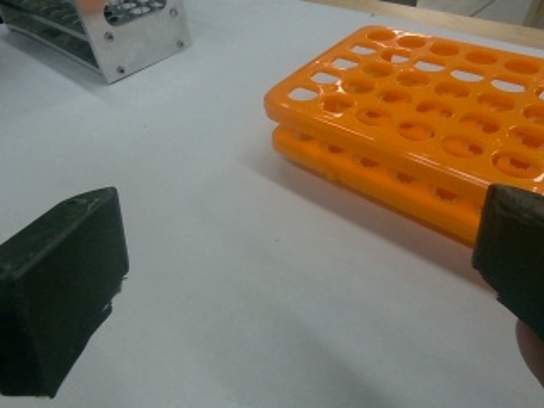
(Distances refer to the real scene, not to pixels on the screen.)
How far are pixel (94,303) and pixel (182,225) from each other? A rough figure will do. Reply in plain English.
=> From pixel (94,303) to pixel (182,225) it is 0.14 m.
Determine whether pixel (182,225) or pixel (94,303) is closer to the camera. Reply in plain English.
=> In the comparison between pixel (182,225) and pixel (94,303), the closer to the camera is pixel (94,303).
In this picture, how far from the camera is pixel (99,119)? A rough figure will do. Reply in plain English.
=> Along the camera's viewing axis, pixel (99,119) is 0.30 m out.
